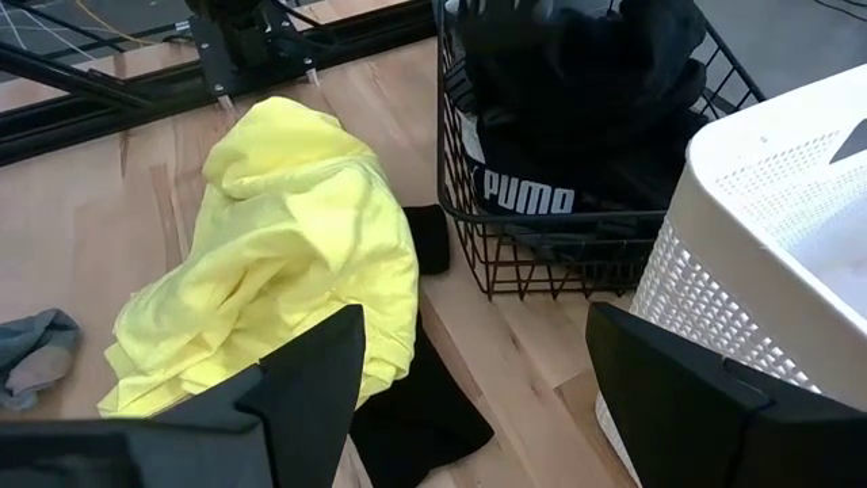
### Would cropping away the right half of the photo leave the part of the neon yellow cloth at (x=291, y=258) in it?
yes

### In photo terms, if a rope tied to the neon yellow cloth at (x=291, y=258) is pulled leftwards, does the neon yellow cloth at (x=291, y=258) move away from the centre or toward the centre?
away from the centre

